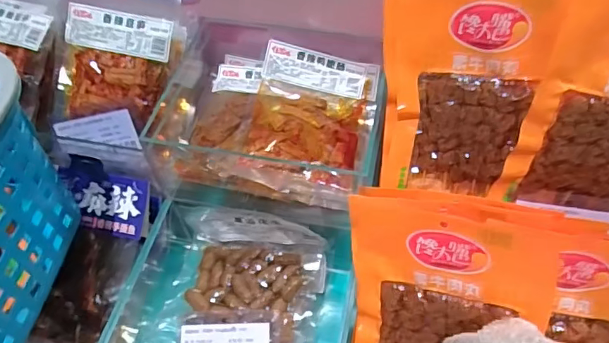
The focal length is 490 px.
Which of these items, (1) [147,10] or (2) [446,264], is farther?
(1) [147,10]

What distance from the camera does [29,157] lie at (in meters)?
0.403

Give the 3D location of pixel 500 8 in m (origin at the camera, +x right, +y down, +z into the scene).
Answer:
(0.165, -0.137, 0.412)

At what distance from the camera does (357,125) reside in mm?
527

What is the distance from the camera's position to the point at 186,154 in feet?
1.610

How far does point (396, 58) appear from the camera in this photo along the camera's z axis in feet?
1.532

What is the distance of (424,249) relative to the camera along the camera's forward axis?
1.355ft

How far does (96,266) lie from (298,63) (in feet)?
0.962

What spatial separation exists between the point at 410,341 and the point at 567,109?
0.243 meters

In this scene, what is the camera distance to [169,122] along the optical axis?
513 mm

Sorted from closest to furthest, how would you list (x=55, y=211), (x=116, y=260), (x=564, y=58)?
(x=564, y=58) → (x=55, y=211) → (x=116, y=260)

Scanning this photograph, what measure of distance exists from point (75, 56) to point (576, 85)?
475mm

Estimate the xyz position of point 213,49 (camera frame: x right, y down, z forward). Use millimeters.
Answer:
(-102, -137, 555)

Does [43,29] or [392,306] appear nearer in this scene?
[392,306]

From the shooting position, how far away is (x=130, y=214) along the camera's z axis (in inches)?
19.50

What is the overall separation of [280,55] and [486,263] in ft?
0.973

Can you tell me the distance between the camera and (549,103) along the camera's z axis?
41.0 centimetres

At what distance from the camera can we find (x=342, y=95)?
527mm

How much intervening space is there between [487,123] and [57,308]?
45.1 centimetres

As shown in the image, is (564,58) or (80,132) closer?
(564,58)

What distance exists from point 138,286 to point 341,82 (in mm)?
306

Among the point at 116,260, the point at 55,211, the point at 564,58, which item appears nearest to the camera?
the point at 564,58

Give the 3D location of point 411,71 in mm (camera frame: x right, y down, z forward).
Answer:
(101, -95, 467)
